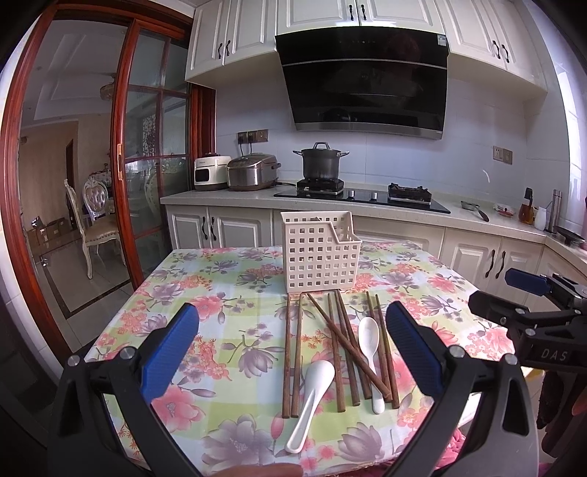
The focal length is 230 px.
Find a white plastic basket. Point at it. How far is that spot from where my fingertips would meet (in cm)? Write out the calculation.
Where the fingertips would meet: at (291, 300), depth ≈ 13.1 cm
White plastic basket: at (321, 242), depth ≈ 40.4 cm
Ahead = object depth - fingertip depth = 40.4 - 13.1 = 27.3 cm
Right of the fingertips ≈ 5.2 cm
Down from the fingertips ≈ -3.3 cm
Distance = √(ahead² + right² + down²) = √(27.3² + 5.2² + (-3.3)²) = 28.0 cm
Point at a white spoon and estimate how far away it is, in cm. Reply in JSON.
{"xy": [321, 371], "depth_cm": 24.6}
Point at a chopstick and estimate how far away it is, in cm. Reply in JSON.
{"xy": [396, 396], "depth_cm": 20.3}
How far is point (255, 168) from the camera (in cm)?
120.3
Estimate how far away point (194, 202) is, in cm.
113.1
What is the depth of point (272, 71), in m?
1.199
